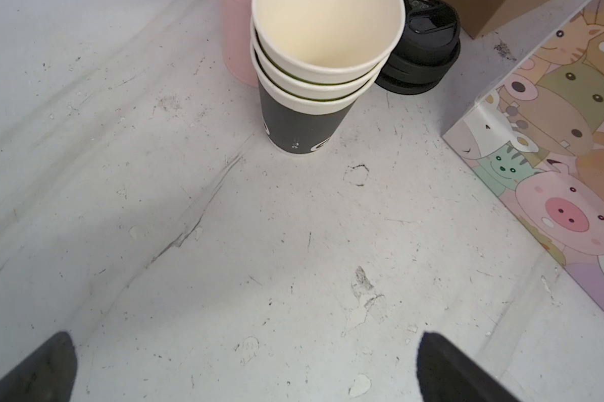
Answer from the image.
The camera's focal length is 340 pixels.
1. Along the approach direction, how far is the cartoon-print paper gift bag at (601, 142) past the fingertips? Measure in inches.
Roughly 4.9 inches ahead of the tips.
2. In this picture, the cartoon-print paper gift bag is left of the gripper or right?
Pretty sure it's right.
